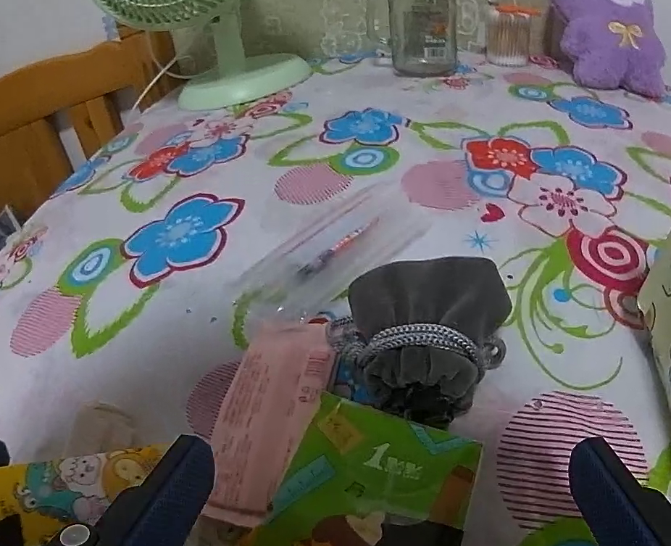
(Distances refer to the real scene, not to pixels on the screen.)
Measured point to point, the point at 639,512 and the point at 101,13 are 0.826 metres apart.
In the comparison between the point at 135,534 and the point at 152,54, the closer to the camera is the point at 135,534.
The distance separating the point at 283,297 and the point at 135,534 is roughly 0.144 metres.
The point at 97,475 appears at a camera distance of 0.116 metres.
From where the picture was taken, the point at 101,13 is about 0.568 metres away.
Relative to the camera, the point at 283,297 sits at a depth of 0.208 metres.
